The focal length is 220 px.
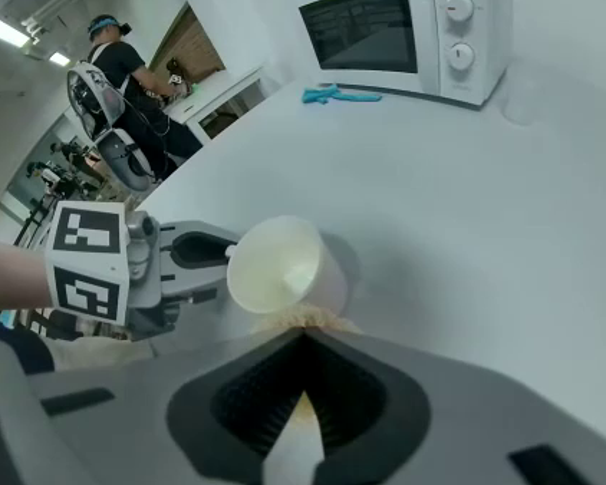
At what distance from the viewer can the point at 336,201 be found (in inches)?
11.30

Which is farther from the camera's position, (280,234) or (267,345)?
(280,234)

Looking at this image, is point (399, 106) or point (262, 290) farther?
point (399, 106)

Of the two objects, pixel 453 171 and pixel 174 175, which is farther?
pixel 174 175

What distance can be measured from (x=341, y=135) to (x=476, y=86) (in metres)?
0.245

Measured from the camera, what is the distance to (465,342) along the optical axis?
0.516ft

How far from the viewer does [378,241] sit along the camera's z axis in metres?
0.237

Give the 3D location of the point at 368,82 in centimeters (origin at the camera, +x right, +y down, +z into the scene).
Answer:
(14.4, -34.5, 38.3)

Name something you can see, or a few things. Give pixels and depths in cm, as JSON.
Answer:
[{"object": "scrubber", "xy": [303, 319], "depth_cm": 12.8}]

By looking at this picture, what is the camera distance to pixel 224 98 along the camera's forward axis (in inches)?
37.82

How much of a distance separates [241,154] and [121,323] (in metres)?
0.409

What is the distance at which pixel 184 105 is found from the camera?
3.589 ft

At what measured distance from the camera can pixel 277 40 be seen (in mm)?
968

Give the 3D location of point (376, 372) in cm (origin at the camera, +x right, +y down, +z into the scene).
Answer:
(2.5, 4.5, 6.7)

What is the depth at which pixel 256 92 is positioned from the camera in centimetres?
135.5

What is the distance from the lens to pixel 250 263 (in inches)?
7.67

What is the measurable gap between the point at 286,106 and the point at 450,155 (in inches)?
17.09

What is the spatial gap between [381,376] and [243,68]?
1.697 metres
